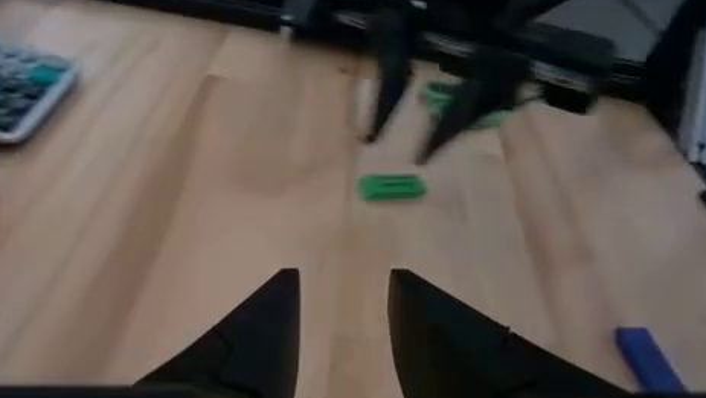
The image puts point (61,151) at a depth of 340 millimeters.
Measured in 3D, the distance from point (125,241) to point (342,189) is 158 millimeters.
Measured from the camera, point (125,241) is 294 millimeters away.
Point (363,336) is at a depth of 282 millimeters.
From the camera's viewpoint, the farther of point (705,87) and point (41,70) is point (705,87).
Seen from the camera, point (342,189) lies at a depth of 375 millimeters.
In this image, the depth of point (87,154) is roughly 343 millimeters.
